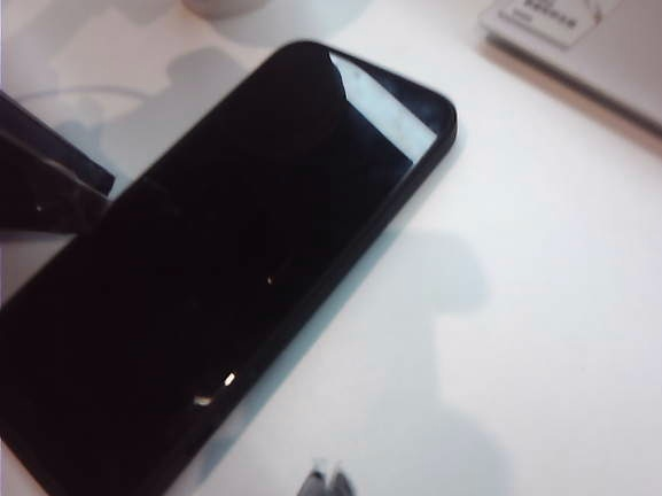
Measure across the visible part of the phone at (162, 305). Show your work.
Real size: about 16.2 cm
Endpoints: (27, 469), (365, 62)
Apparent size = sqrt((365 - 27)^2 + (469 - 62)^2) = 529 px
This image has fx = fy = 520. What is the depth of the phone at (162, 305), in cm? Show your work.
Depth = focal length * real size / apparent size = 520 * 16.2 / 529 = 15.9 cm
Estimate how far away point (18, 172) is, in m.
0.128
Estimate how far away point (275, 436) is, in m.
0.141
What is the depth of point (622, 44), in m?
0.176
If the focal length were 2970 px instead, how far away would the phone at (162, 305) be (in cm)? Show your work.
Depth = focal length * real size / apparent size = 2970 * 16.2 / 529 = 91.0 cm
